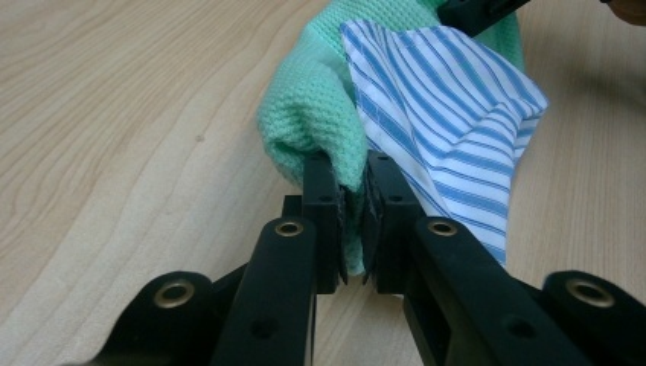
nearer of point (605, 253) and the green fabric located at (313, 115) - the green fabric located at (313, 115)
distance from the green fabric located at (313, 115) to point (168, 209) - 3.4 in
closer: point (337, 166) or point (558, 185) - point (337, 166)
depth reading for point (37, 170) - 5.7 in
farther from camera (point (316, 86) vs point (214, 276)) - point (214, 276)
point (168, 209) range from camera - 5.7 in
d(point (558, 185), point (37, 170)) - 10.2 in
